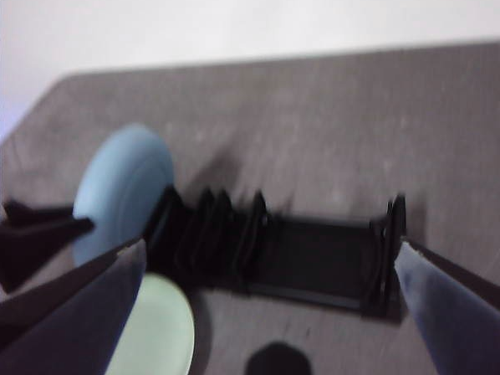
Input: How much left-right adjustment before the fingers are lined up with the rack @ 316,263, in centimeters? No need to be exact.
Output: 6cm to the right, roughly.
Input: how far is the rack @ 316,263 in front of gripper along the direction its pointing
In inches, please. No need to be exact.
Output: 11in ahead.
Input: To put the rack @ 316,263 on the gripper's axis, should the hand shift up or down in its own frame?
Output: You'd move down.
